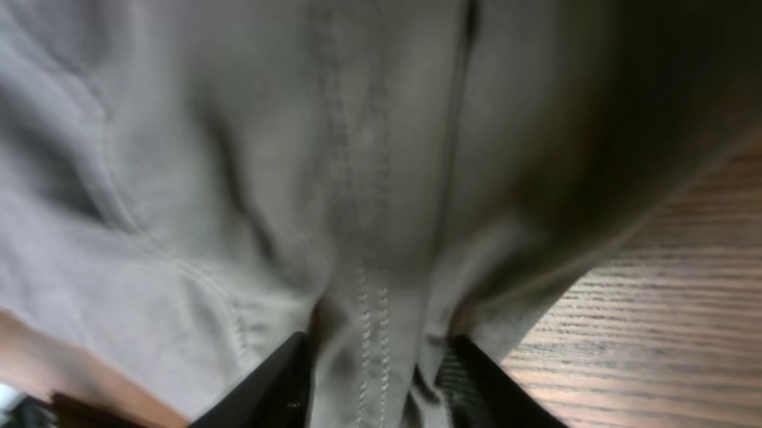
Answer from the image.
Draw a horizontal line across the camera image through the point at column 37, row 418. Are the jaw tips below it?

No

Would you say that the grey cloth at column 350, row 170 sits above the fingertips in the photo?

Yes

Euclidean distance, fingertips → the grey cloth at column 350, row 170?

About 0.045 meters

